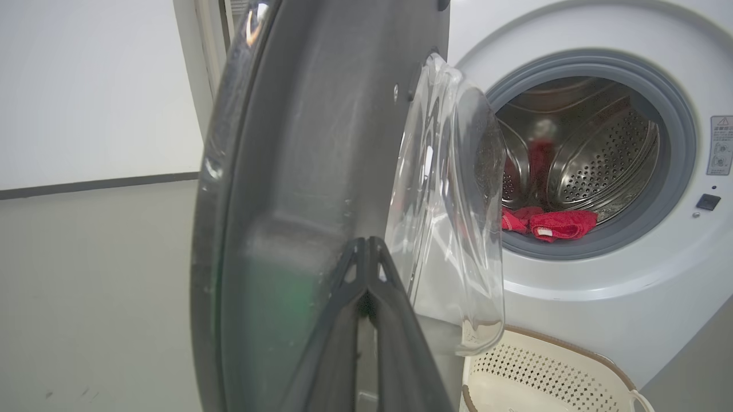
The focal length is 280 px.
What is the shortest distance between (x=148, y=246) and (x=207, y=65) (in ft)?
3.791

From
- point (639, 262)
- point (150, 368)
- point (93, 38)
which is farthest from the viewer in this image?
point (93, 38)

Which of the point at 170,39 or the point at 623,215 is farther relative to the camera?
the point at 170,39

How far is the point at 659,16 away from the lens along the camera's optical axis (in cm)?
31.6

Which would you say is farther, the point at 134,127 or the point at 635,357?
the point at 134,127

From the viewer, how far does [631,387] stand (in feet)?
1.571

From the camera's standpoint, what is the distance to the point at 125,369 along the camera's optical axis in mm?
599

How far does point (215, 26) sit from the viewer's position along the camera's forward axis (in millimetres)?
1487

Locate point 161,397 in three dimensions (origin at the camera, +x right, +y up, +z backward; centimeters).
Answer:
(-43.0, -36.7, -55.4)

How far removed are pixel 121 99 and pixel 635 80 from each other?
194.2cm

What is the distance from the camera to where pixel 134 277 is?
87.6 centimetres

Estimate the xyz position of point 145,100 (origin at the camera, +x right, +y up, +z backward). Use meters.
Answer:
(-1.143, 0.619, -1.370)

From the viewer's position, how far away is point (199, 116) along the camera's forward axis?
1.489 metres

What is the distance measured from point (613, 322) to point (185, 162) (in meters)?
1.921

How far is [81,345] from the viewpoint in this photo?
641mm

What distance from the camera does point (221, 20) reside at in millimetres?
1483

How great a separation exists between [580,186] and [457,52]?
1.843 feet

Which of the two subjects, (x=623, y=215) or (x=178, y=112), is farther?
(x=178, y=112)

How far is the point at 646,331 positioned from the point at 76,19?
226.4 cm

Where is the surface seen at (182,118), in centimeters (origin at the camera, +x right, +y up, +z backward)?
(-99.1, 55.4, -145.3)

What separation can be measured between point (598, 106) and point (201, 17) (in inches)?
73.55

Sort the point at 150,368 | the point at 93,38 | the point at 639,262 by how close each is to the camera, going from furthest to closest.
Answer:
the point at 93,38
the point at 150,368
the point at 639,262

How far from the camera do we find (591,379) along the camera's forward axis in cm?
54.3
